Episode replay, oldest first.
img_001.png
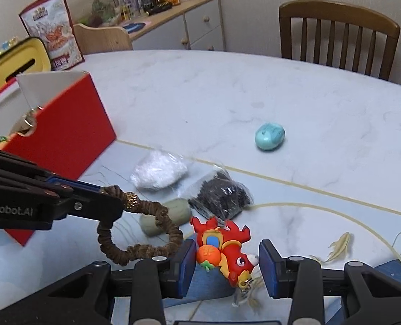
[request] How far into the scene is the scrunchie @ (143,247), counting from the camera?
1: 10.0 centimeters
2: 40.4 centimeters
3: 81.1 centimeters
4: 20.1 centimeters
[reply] 4: 20.1 centimeters
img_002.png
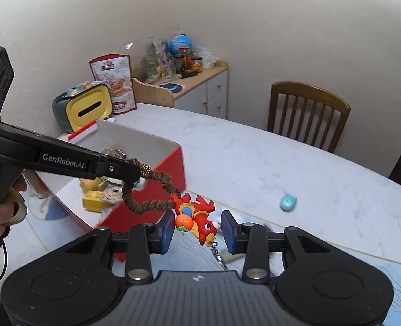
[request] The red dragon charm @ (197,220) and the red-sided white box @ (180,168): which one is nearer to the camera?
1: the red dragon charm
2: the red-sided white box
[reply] 1: the red dragon charm
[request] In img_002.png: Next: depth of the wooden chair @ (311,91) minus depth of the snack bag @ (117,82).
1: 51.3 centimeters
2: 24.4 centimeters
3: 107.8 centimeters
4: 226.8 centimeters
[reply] 2: 24.4 centimeters
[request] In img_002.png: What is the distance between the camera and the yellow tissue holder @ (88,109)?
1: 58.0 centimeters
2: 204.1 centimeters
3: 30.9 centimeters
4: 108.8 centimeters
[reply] 1: 58.0 centimeters
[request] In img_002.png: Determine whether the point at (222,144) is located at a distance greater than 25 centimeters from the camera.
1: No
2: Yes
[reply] 2: Yes
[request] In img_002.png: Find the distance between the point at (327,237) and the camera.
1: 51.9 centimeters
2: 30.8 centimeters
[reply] 2: 30.8 centimeters
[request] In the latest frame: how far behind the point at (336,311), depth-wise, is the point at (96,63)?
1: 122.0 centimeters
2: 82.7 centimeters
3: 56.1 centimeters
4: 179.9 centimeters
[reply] 3: 56.1 centimeters
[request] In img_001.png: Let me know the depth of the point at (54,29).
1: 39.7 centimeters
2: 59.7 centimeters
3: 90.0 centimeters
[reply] 2: 59.7 centimeters
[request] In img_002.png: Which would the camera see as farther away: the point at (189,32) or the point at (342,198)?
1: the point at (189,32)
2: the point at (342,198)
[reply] 1: the point at (189,32)
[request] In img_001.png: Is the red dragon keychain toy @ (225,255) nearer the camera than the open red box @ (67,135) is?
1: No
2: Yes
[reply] 2: Yes
